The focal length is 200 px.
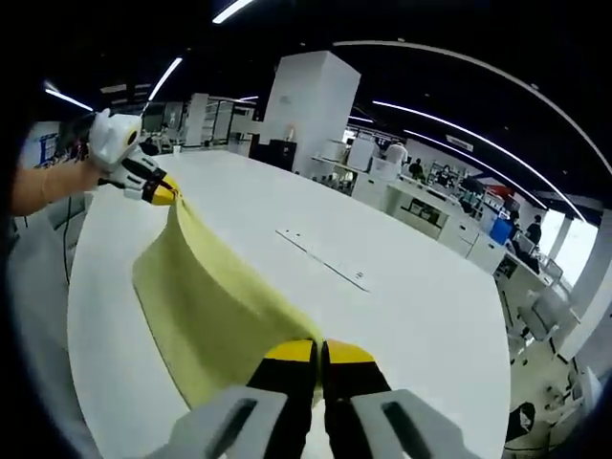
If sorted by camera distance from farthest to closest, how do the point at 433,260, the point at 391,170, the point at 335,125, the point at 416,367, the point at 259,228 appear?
the point at 335,125 → the point at 391,170 → the point at 433,260 → the point at 259,228 → the point at 416,367

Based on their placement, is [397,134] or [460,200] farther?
[397,134]

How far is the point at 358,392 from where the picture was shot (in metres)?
0.06

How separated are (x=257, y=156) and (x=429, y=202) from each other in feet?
8.06

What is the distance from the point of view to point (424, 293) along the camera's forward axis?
0.45 m

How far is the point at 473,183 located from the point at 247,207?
601.5 cm

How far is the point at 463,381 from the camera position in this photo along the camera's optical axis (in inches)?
9.24

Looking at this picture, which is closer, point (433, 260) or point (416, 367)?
point (416, 367)

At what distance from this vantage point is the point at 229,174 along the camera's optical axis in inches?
37.14

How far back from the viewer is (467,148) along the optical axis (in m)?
4.26

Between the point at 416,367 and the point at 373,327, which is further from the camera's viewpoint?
the point at 373,327

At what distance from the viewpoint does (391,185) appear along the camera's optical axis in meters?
2.10

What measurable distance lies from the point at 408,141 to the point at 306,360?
7181 mm

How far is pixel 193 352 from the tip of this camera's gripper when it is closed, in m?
0.18

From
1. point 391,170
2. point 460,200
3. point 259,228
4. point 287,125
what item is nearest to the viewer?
point 259,228

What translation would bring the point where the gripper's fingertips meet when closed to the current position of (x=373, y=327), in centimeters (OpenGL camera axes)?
(9.0, -8.7, -20.0)

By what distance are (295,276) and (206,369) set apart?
0.25 metres

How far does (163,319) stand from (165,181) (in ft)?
0.66

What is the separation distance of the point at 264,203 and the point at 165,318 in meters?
0.56

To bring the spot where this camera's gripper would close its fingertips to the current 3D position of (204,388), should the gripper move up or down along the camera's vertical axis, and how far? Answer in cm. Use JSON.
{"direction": "down", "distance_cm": 10.2}

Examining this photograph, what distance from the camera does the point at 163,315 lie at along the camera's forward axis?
204 mm

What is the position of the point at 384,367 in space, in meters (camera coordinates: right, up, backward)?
(0.106, -0.186, -0.258)

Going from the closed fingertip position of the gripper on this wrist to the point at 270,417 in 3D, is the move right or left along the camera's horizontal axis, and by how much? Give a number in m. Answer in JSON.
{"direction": "left", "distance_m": 0.025}

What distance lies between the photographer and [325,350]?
102mm

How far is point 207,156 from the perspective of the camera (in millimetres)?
1312

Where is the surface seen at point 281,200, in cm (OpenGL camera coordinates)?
(-13.4, 18.2, -76.3)

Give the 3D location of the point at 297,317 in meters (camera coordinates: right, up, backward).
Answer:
(-0.012, -0.047, -0.129)
